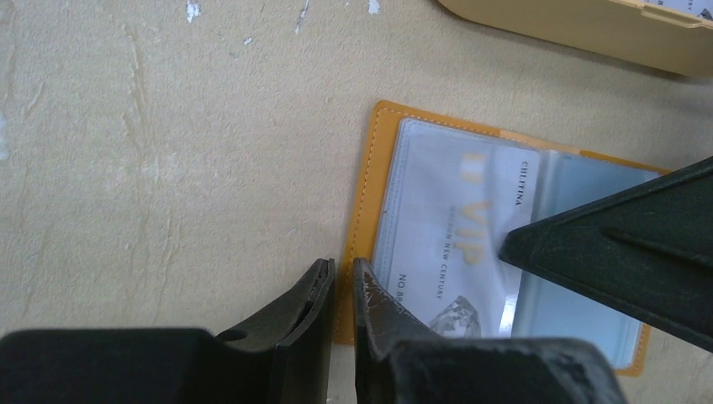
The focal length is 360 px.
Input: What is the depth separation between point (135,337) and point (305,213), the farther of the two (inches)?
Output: 4.6 inches
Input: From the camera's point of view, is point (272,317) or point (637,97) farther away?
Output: Point (637,97)
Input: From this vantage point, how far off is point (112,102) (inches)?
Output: 5.3 inches
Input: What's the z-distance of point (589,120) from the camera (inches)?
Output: 6.7 inches
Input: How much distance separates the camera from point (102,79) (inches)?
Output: 5.2 inches
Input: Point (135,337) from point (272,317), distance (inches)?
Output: 2.1 inches
